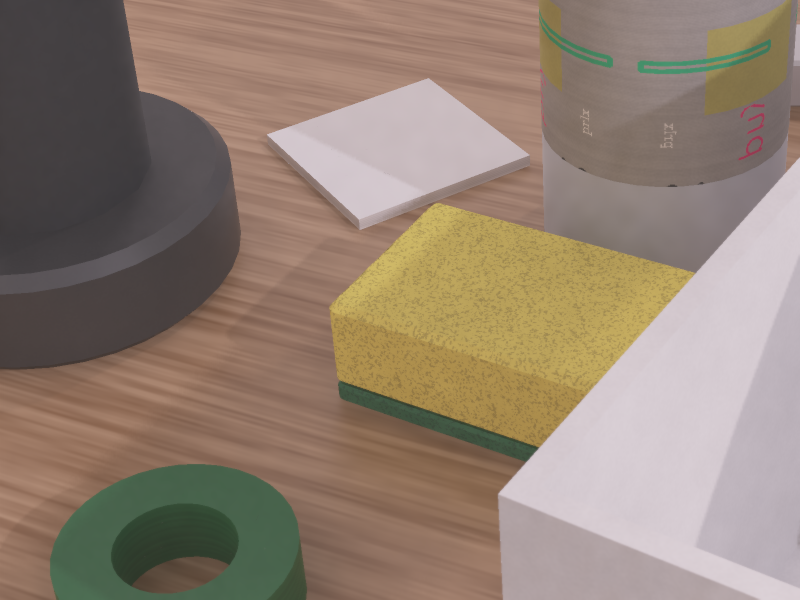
- point-to-point distance the sponge located at column 490, row 327–the tile located at column 396, row 152: 0.149 meters
- the surface at column 660, row 126 distance from viewpoint: 0.508 meters
- spatial distance the surface at column 183, row 524 to the surface at column 537, row 57: 0.282 meters
- the surface at column 759, row 125–the surface at column 660, row 126 distance: 0.032 meters
- the tile located at column 396, row 152 depth from viewpoint: 0.615 meters
- Euclidean the surface at column 502, row 468–the surface at column 721, row 374: 0.132 meters
- further back: the surface at column 537, row 57 or the sponge located at column 490, row 327: the surface at column 537, row 57
